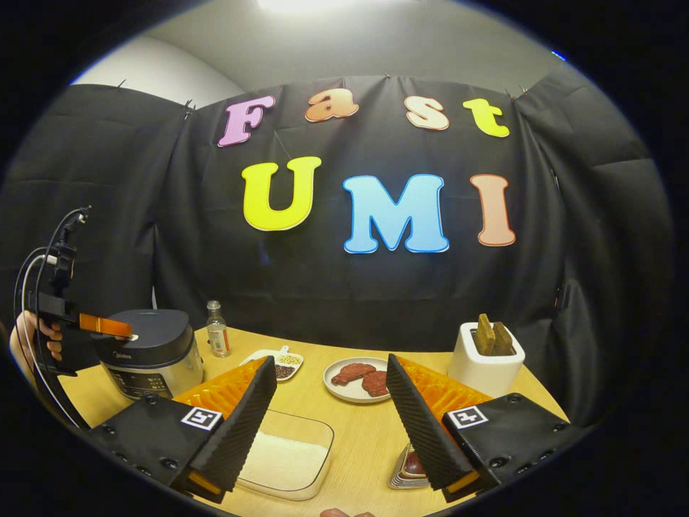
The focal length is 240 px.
**Question:** How far is the small bottle at (218, 337) from where the picture was taken in cm? No need to be exact. Spell it out.
**Answer:** Fifty-seven centimetres.

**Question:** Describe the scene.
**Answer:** A wooden table in front of black curtains holds kitchen items, including a rice cooker, a bottle, plates of food, a clear container and a white toaster. Colourful letters hang on the curtain, and a black and orange gripper reaches in from the bottom. At the left, a hand holds another device with cables.

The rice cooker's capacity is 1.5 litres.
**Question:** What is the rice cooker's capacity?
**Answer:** 1.5 litres

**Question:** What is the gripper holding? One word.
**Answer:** Nothing

**Question:** how far is the small bottle at (218, 337) from the dark grey rice cooker at (154, 352) in real life
(Unit: cm) No need to be exact. Spell it out.
**Answer:** Thirty-two centimetres.

**Question:** Is pixel (353, 384) further away from the camera than the dark grey rice cooker at (154, 352)?
**Answer:** Yep.

**Question:** How far is pixel (217, 219) to the white toaster at (486, 362) in cm? No need to be exact. Spell it out.
**Answer:** Ninety-eight centimetres.

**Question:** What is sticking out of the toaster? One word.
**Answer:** Bread

